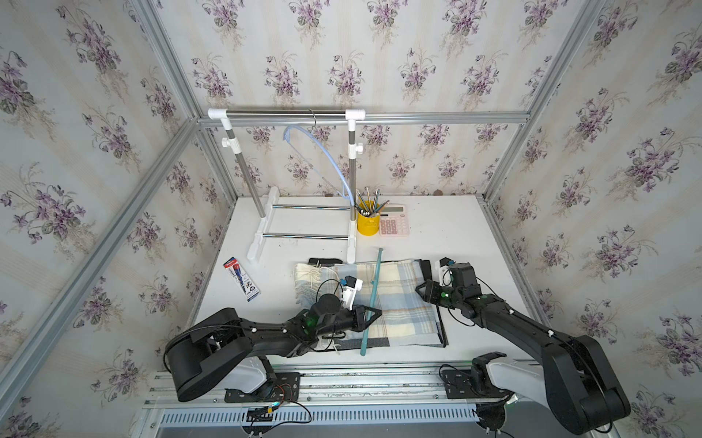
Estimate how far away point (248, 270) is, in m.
0.982
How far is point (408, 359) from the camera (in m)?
0.802
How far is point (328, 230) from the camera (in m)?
1.100
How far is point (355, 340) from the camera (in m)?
0.816
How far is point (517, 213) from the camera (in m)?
1.097
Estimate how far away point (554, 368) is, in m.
0.425
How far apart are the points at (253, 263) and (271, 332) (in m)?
0.506
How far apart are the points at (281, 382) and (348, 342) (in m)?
0.214
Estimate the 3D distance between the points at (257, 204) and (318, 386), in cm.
65.3
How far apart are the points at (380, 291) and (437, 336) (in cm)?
22.1
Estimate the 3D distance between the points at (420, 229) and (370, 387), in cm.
61.4
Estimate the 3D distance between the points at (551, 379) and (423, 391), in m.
0.401
